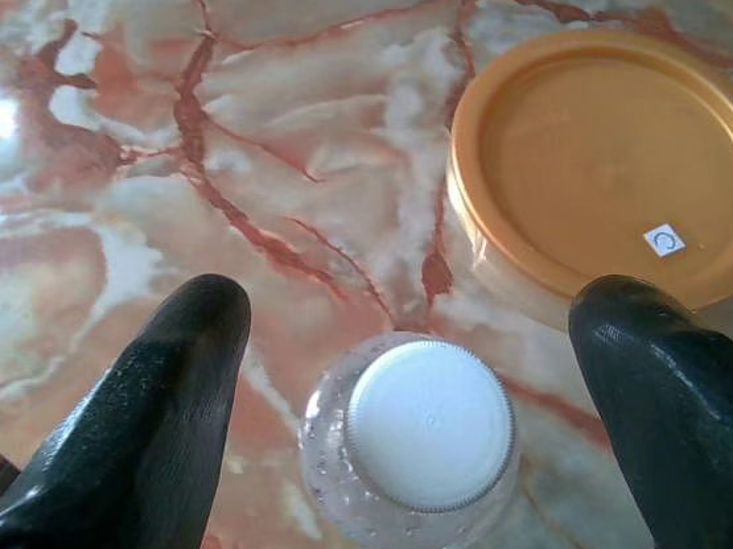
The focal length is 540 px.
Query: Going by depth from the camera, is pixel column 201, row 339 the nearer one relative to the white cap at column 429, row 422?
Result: yep
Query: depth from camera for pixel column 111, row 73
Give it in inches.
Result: I'd estimate 10.5 in.
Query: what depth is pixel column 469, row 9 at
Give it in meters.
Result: Depth: 0.282 m.
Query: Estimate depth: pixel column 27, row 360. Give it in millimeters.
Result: Looks like 210 mm.
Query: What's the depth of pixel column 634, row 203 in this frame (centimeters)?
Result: It's roughly 18.3 cm from the lens.
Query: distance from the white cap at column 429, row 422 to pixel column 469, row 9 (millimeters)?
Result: About 249 mm.
